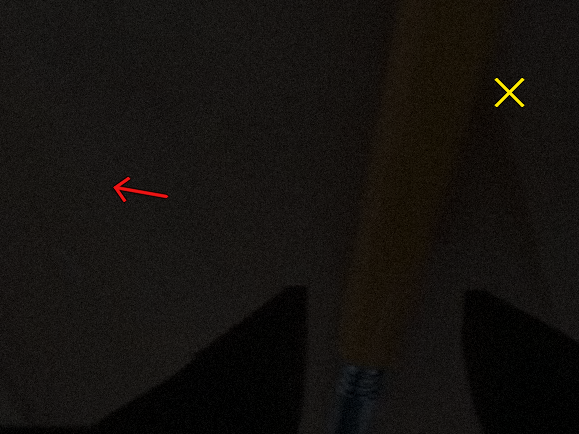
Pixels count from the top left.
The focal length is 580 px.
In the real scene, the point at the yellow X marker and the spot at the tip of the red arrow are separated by 8.8 centimeters, point to point.
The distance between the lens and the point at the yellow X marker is 11.5 centimeters.
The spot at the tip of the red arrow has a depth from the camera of 13.5 centimeters.
